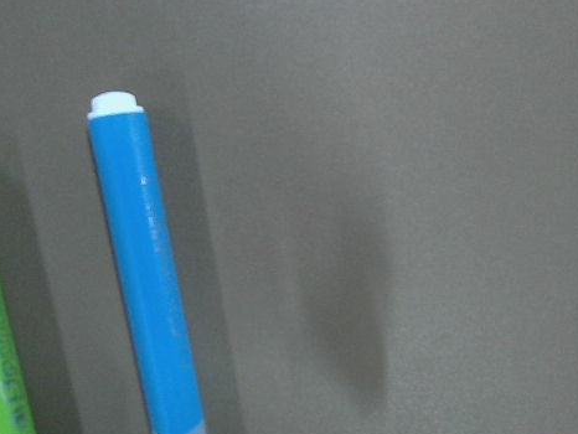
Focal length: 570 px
The z-distance from the camera to the spot at pixel [381, 220] is 7 inches.
From the viewpoint of this photo, the spot at pixel [509, 161] is 7 inches away.
Measured point to point, the spot at pixel [509, 161] and the spot at pixel [225, 310] are 4 inches apart.
Relative to the camera, the spot at pixel [120, 67] sits at a depth of 6 inches.
Of the pair the spot at pixel [52, 81] and the spot at pixel [463, 392], the one farther out is the spot at pixel [463, 392].
distance from the spot at pixel [381, 220] to the spot at pixel [120, 67] is roughly 4 inches
Measured in 3D, the distance from the spot at pixel [463, 392] to the spot at pixel [52, 81] is 6 inches.
